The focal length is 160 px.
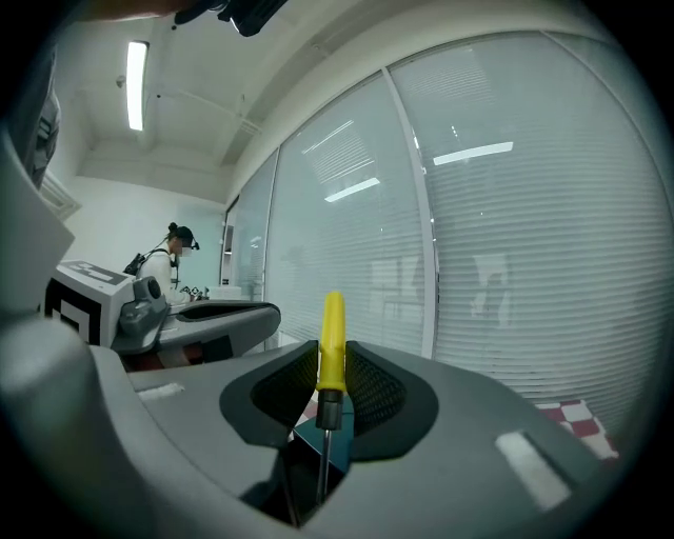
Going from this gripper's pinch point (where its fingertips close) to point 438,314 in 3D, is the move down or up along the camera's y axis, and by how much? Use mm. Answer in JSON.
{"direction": "down", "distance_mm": 89}

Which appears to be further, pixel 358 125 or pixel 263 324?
pixel 358 125

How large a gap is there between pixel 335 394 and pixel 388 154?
2.371 ft

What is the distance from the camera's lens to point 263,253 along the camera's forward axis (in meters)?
1.127

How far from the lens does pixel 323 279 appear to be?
28.22 inches

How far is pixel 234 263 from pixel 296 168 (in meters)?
1.330

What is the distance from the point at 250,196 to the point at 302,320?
148.3 centimetres

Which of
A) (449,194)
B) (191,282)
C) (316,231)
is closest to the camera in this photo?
(449,194)

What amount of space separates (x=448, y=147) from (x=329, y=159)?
0.576m

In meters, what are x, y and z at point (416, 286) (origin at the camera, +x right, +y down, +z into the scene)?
(0.244, 0.064, 0.460)

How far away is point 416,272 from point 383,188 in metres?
0.327

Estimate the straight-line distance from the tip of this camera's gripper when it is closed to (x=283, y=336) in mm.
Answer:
702

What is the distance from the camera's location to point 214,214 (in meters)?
2.264

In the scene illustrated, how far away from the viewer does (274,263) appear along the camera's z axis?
1020 millimetres

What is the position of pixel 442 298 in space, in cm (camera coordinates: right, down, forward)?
(30.7, 9.4, 41.0)

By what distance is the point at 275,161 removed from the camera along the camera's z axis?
119.4cm

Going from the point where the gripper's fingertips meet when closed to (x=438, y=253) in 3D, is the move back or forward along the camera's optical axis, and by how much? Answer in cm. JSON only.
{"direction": "forward", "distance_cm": 32.0}

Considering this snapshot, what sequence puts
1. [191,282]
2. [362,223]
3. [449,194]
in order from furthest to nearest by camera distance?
[191,282] → [362,223] → [449,194]

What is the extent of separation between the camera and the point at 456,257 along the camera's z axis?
392 millimetres

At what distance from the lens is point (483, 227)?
34.2 cm

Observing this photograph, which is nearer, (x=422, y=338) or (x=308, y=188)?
(x=422, y=338)

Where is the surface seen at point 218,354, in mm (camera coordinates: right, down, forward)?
(-81, 60, 85)

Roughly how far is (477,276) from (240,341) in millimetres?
518

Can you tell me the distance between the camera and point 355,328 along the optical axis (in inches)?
23.23

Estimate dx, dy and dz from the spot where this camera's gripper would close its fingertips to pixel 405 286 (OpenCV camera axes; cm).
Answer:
(22.5, 1.3, 37.5)

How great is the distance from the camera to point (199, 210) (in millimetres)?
2076

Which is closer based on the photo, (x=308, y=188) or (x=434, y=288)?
(x=434, y=288)
